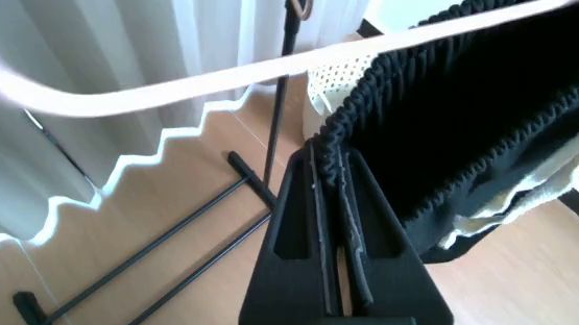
Along the camera's viewing axis, pixel <81, 78> is 0.905 m out.
The z-distance from the camera to pixel <130, 181> is 1.241 m.
The distance from the camera to pixel <61, 239> is 1.112 m.
From where the picture was taken, pixel <317, 36> is about 1.531 m away.
Weighing pixel <110, 235> against pixel <307, 28> for camera distance, the nearer is pixel <110, 235>.
